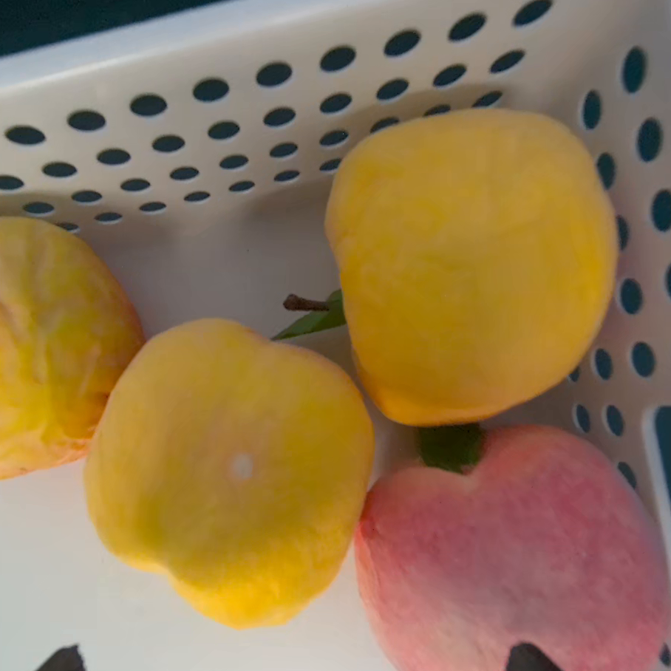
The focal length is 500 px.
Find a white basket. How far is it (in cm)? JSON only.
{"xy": [114, 137], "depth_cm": 12.4}
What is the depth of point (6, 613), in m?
0.180
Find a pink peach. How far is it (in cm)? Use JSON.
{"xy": [512, 568], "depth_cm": 11.5}
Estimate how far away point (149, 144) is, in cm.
13.0
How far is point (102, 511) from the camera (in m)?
0.124
